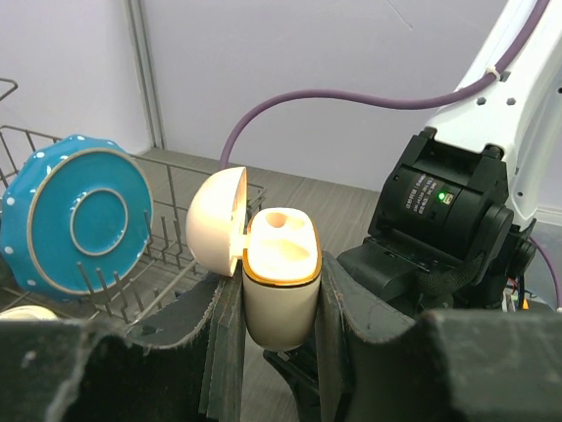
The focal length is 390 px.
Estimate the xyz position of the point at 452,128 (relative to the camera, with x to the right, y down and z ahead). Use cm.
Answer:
(12.1, -5.9, 26.8)

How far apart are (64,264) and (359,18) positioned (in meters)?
0.62

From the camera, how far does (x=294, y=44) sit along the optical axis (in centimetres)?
76.0

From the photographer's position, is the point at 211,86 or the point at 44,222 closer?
the point at 44,222

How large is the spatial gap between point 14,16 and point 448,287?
2.502 ft

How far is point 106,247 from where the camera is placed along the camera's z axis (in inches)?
18.19

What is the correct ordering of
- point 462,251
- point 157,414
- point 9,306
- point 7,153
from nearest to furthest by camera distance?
point 157,414 < point 462,251 < point 9,306 < point 7,153

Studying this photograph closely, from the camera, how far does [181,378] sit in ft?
0.17

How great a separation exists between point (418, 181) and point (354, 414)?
221mm

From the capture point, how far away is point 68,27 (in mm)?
725

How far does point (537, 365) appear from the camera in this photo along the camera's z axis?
3.1 cm

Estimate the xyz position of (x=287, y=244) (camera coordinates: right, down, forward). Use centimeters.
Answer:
(0.2, 1.0, 11.4)

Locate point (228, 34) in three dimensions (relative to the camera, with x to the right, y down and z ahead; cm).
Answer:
(-11.1, -37.0, 80.7)

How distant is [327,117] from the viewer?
803 mm

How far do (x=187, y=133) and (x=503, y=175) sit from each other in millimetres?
832

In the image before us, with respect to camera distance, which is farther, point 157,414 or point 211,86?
point 211,86

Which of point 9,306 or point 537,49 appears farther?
point 9,306

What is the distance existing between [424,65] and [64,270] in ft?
2.13

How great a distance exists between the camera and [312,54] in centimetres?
75.5

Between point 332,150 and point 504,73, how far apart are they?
0.57 meters

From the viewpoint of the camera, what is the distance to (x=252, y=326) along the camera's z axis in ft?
0.36

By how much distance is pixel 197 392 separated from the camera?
0.06m

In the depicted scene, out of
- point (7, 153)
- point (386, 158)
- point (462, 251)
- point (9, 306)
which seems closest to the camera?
point (462, 251)
